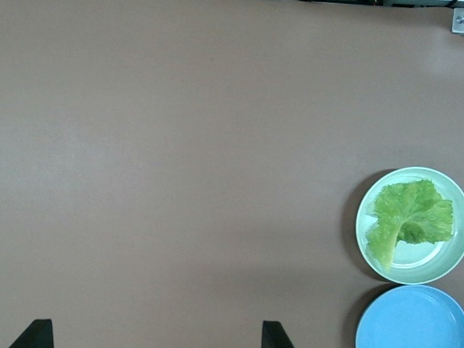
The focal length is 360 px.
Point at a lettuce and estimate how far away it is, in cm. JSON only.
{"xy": [410, 217], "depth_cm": 59.7}
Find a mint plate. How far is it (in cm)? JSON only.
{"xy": [366, 249], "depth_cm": 59.9}
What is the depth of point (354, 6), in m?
0.601
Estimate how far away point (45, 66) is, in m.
0.597
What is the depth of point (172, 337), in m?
0.619
